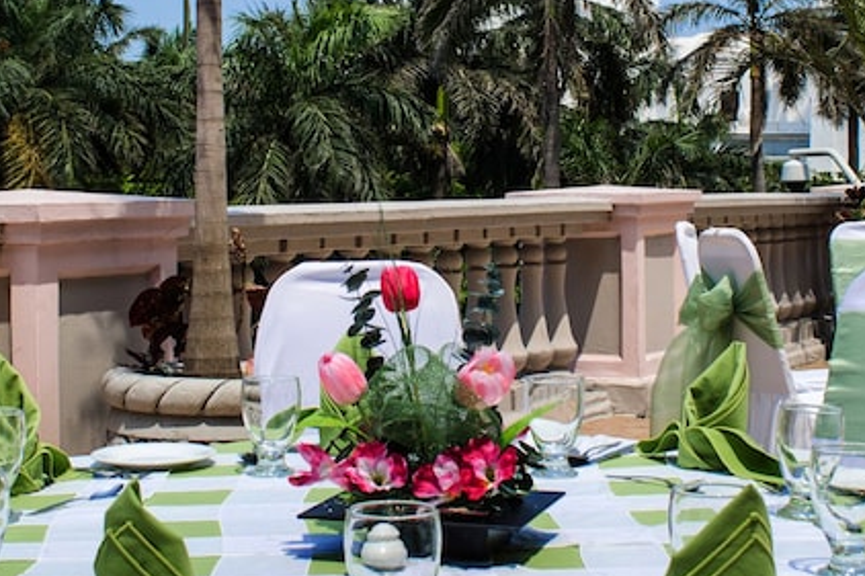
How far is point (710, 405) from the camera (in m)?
3.14
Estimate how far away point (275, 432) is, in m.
3.13
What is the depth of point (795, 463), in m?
2.37
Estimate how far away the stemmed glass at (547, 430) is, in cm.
289.6
